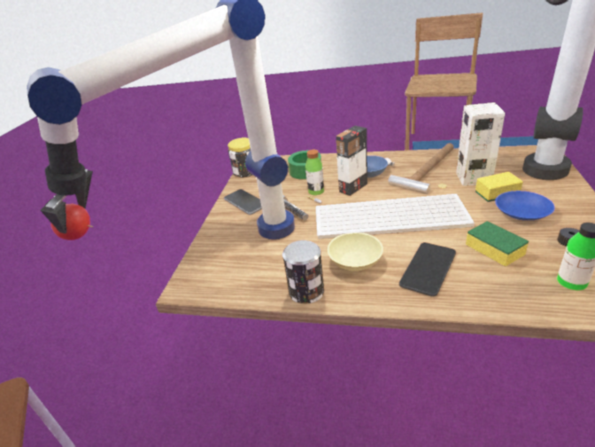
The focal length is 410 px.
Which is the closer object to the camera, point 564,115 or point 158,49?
point 158,49

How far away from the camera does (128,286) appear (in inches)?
86.40

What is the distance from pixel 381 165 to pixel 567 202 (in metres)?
0.465

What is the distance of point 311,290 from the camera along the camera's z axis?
0.807 metres

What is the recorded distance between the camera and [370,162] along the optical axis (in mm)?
1268

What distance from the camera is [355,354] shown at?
1.701m

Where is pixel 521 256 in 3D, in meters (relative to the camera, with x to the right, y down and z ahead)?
(0.456, 0.068, 0.879)

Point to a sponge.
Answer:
(497, 243)

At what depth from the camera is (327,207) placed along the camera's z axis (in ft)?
3.560

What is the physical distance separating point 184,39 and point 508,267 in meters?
0.757

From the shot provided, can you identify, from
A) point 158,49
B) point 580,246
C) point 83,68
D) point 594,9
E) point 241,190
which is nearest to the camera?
point 83,68

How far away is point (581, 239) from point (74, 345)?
78.20 inches

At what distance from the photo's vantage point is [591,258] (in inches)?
29.64

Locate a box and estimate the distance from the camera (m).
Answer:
[479,142], 1.063 m

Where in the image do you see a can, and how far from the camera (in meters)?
(304,271), 0.778 meters

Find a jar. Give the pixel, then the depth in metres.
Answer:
(239,156), 1.270 metres

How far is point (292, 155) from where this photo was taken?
4.266 ft

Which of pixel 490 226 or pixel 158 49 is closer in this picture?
pixel 158 49

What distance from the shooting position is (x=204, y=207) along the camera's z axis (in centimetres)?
281.0

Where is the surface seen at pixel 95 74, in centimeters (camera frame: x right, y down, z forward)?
(-31.7, -23.2, 62.3)

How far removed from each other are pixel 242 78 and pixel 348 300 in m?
0.490
